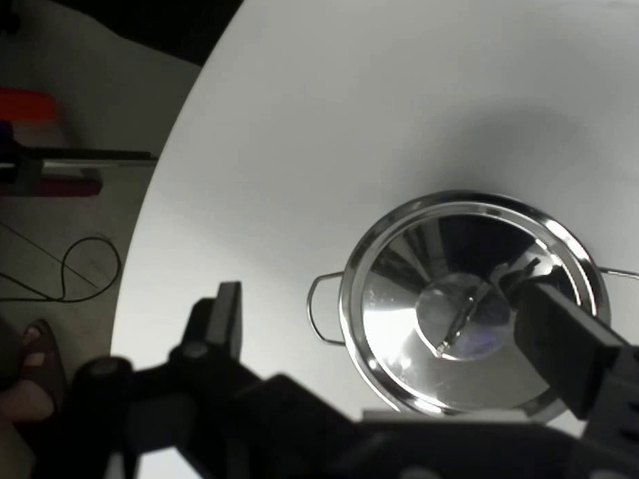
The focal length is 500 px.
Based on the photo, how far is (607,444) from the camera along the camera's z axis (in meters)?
0.084

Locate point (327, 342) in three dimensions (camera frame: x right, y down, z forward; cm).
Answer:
(0.5, 6.1, 29.8)

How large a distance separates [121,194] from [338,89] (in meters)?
1.062

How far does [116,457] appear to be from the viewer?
0.268 feet

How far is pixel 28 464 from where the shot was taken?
3.495 ft

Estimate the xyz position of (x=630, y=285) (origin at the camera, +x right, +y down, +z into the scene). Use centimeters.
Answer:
(14.7, 2.2, 25.1)

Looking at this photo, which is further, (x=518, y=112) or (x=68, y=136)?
(x=68, y=136)

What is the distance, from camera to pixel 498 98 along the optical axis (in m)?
0.257

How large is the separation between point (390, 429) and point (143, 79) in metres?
1.259

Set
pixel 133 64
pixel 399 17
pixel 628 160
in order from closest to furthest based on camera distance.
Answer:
1. pixel 628 160
2. pixel 399 17
3. pixel 133 64

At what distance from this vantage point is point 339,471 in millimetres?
75

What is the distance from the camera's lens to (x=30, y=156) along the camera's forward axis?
259 mm

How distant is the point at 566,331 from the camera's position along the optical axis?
5.51 inches

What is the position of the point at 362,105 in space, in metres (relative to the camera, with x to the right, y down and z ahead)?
(0.023, -0.073, 0.277)

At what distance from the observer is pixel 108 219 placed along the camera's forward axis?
4.045ft

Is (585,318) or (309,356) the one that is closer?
(585,318)

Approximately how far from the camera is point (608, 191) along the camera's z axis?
0.249 metres

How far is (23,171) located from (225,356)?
20.6 cm

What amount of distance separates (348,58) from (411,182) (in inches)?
2.98

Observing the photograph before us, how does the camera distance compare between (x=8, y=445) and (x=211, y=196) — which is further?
(x=8, y=445)

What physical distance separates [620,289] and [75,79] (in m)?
1.343

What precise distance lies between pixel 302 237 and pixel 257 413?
210 millimetres

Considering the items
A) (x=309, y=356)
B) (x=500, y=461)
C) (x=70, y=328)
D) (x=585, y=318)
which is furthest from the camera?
(x=70, y=328)
